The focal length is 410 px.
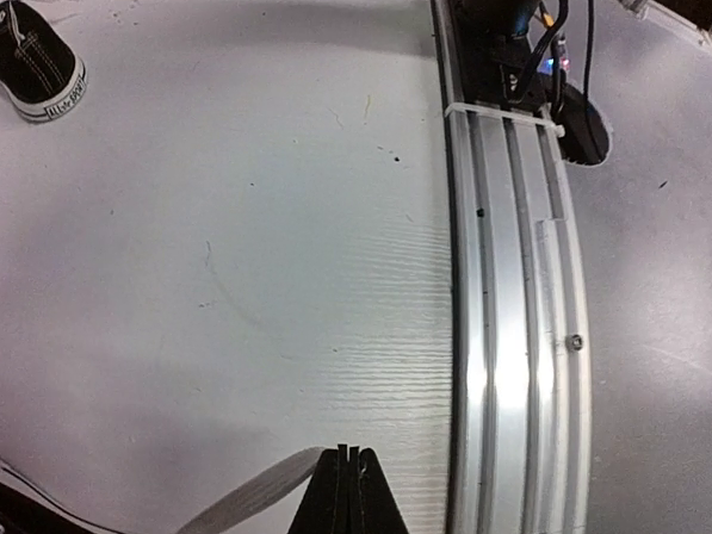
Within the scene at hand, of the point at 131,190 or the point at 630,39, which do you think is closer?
the point at 131,190

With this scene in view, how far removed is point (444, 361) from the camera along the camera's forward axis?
0.231 m

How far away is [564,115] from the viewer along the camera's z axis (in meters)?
0.296

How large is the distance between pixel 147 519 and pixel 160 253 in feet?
0.520

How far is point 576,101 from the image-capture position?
304 mm

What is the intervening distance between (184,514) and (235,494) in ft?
0.110

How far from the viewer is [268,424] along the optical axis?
20.7cm

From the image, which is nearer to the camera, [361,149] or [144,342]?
[144,342]

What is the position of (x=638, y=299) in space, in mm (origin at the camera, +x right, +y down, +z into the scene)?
(210, 26, 251)

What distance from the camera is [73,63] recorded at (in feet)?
0.750

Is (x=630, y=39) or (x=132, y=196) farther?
(x=630, y=39)

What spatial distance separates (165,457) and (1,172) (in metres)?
0.245

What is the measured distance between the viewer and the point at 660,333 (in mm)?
246

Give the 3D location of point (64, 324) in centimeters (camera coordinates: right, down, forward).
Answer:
(-17.8, 3.7, 20.3)

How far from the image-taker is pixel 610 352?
0.235 meters

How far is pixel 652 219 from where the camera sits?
0.277 m

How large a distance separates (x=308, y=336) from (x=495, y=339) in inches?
4.30
